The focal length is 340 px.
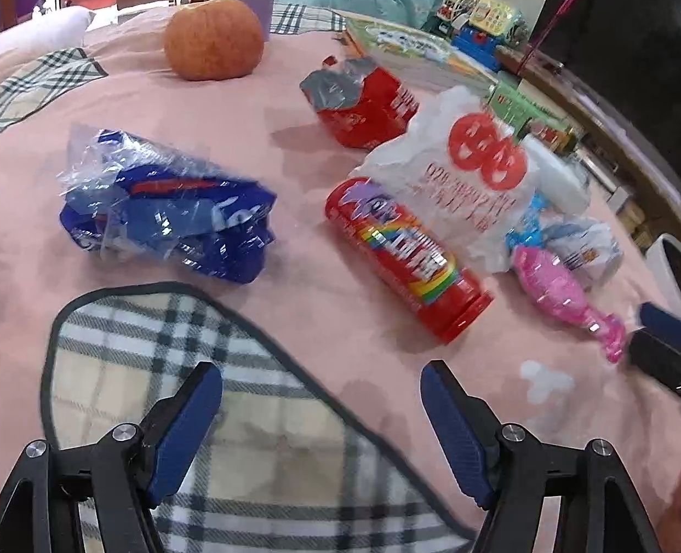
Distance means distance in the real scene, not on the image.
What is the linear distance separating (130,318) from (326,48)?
0.376 meters

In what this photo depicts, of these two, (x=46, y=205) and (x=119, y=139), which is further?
(x=46, y=205)

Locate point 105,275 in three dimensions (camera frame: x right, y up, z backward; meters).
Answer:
(-0.106, 0.001, -0.127)

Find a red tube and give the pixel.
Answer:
(406, 260)

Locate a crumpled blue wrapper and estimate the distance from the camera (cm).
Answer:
(164, 213), 11.2 cm

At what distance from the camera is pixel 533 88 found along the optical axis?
987mm

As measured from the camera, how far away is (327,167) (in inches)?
7.98

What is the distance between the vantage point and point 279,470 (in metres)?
0.104

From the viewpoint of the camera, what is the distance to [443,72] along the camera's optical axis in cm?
32.0

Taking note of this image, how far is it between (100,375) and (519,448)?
14.3cm

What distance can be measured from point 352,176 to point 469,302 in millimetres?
100

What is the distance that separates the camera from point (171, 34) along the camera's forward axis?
0.212 m

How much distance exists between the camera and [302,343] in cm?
13.5

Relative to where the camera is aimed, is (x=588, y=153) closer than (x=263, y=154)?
No

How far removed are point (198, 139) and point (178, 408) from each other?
0.175m

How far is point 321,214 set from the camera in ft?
0.585

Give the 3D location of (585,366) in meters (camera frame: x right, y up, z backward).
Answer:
(0.149, -0.053, -0.159)

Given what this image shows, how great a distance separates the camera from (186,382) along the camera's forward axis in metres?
0.091

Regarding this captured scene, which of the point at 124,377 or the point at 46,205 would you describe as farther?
the point at 46,205
